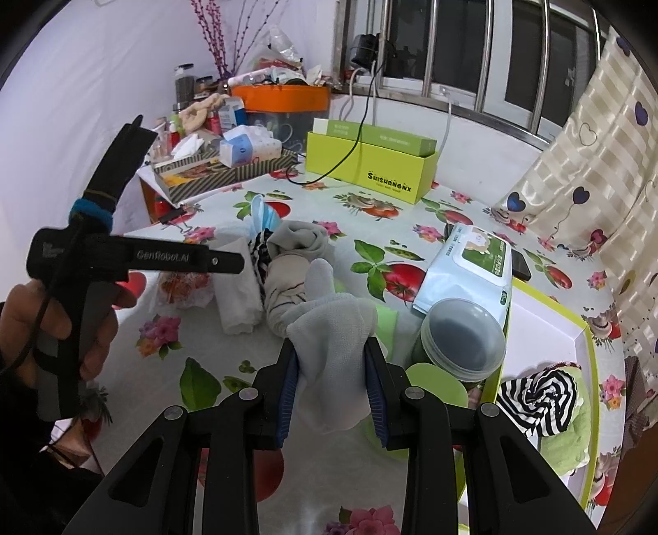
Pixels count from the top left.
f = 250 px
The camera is nineteen centimetres above the work surface.
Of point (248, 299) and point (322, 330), point (322, 330) is higher.
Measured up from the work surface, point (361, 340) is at ten centimetres.
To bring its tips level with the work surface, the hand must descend seven centimetres.
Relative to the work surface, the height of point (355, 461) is zero centimetres.
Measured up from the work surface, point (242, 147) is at six centimetres.
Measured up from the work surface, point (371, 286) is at zero centimetres.
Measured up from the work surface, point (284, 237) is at six centimetres.
